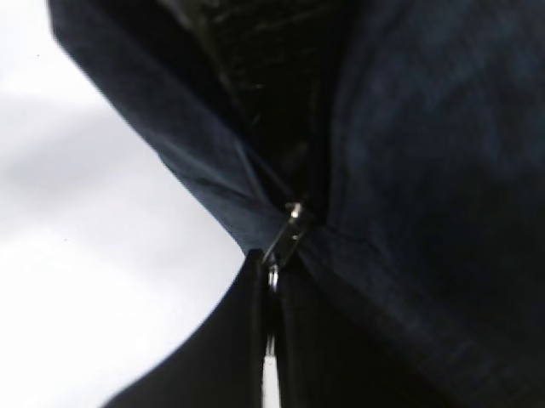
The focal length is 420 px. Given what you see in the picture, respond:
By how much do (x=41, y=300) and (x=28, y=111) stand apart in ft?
0.465

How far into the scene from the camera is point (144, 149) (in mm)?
238

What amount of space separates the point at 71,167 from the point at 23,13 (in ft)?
0.678

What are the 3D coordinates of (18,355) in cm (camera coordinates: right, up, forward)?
(-10.8, -7.0, 17.7)

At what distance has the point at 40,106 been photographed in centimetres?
27.5

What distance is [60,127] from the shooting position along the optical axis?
0.260 meters

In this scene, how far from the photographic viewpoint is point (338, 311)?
0.085 metres

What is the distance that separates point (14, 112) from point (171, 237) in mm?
160

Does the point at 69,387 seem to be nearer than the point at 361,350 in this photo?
No

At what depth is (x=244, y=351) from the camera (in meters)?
0.070

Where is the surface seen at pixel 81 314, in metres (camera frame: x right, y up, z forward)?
(-0.084, -0.055, 0.184)

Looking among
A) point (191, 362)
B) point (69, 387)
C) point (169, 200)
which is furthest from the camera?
point (169, 200)

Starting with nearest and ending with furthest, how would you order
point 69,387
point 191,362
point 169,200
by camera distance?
point 191,362
point 69,387
point 169,200

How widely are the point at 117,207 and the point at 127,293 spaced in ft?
0.162

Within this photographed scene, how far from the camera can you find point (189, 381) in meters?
0.062

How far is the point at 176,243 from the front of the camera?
0.198 m

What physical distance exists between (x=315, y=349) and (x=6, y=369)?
164 mm

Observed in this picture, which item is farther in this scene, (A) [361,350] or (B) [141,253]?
(B) [141,253]

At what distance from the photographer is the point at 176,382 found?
61 millimetres

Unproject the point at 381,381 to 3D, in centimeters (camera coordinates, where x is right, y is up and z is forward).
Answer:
(1.6, -2.8, 6.1)

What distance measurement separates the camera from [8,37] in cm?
33.5

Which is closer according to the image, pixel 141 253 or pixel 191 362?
pixel 191 362

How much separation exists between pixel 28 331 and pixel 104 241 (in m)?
0.049
